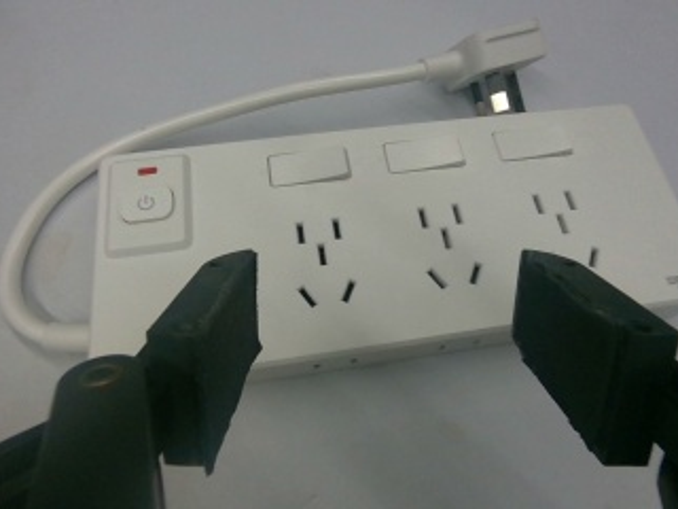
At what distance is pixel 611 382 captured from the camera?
2.76 inches

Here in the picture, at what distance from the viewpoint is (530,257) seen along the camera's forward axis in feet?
0.307

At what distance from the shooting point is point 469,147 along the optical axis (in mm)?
177

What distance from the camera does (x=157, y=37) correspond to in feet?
0.755

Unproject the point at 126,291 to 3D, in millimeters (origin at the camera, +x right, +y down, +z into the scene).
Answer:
(-69, 12, 151)

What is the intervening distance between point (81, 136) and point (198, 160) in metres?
0.072

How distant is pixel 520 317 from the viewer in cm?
9.6

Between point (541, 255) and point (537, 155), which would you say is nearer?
point (541, 255)

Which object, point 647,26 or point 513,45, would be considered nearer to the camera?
point 513,45

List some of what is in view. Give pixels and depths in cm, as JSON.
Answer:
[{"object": "plug", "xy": [488, 58], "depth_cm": 18.5}]

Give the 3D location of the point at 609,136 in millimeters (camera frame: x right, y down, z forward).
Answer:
(108, -47, 182)

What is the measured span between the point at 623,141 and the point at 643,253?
4.9 cm

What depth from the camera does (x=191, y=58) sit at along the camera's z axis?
0.225m

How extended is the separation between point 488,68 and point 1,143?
8.31 inches

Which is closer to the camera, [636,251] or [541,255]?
[541,255]

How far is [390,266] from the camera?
15.7 cm

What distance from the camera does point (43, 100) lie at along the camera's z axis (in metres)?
0.212
